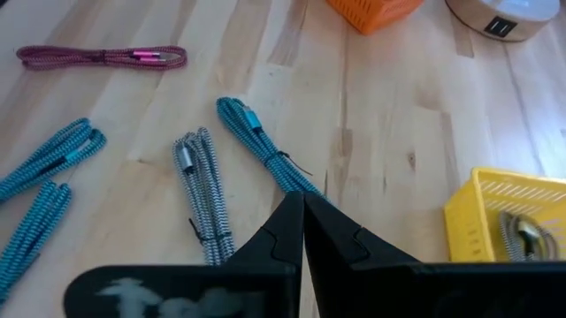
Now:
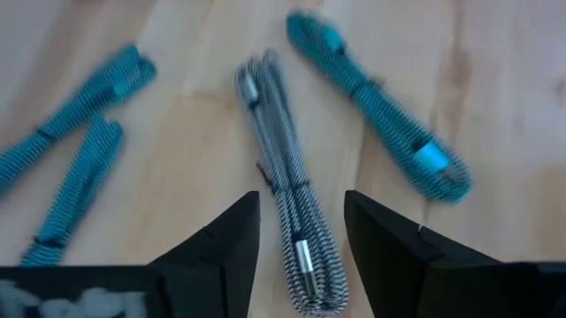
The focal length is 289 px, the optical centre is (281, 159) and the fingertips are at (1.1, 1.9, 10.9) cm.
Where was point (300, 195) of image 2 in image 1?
[222, 244]
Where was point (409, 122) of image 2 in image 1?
[308, 183]
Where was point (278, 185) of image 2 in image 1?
[205, 235]
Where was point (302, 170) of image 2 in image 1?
[224, 224]
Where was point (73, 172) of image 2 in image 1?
[20, 231]
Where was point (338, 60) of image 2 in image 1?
[256, 136]
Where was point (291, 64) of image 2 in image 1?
[219, 137]
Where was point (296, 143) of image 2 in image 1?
[221, 202]
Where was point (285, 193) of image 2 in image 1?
[210, 242]
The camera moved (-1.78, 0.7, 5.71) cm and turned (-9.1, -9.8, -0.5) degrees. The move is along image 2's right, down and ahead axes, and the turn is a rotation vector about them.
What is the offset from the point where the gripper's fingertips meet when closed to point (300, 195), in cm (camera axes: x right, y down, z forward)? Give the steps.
Match in image 1: (222, 244)
Lens distortion: small
Corrected for the turn = (222, 244) rotated by (9.1, 9.8, 0.5) degrees = (273, 194)
Parallax in x = 273 - 300 = -27 px
Pixels from centre = 273 - 281 = -8 px
Depth = (focal length × move right - pixels from centre × move ahead) / parallax = (289 × (-1.78) - (-8) × 5.71) / (-27) = (-514.42 - (-45.68)) / (-27) = -468.74 / (-27) = 17.4 cm
Right of the camera = (x - centre x) × depth / focal length = (300 - 281) × 17.4 / 289 = 1.1 cm
Down from the camera = (y - centre y) × depth / focal length = (195 - 159) × 17.4 / 289 = 2.2 cm
Offset = (right, down, depth) - fingertips = (1.1, 2.2, 17.4) - (1.1, 1.9, 10.9) = (0.0, 0.3, 6.5) cm
Would the fingertips close on that exact spot? no
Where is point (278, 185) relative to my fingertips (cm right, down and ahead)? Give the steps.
Match in image 1: (205, 235)
Lens distortion: small
Corrected for the turn = (205, 235) rotated by (9.1, 9.8, 0.5) degrees = (257, 186)
Parallax in x = 257 - 278 = -21 px
Pixels from centre = 257 - 281 = -24 px
Depth = (focal length × move right - pixels from centre × move ahead) / parallax = (289 × (-1.78) - (-24) × 5.71) / (-21) = (-514.42 - (-137.04)) / (-21) = -377.38 / (-21) = 18.0 cm
Right of the camera = (x - centre x) × depth / focal length = (278 - 281) × 18.0 / 289 = -0.2 cm
Down from the camera = (y - centre y) × depth / focal length = (185 - 159) × 18.0 / 289 = 1.6 cm
Offset = (right, down, depth) - fingertips = (-0.2, 1.6, 18.0) - (1.1, 1.9, 10.9) = (-1.3, -0.3, 7.1) cm
Would the fingertips close on that exact spot? no
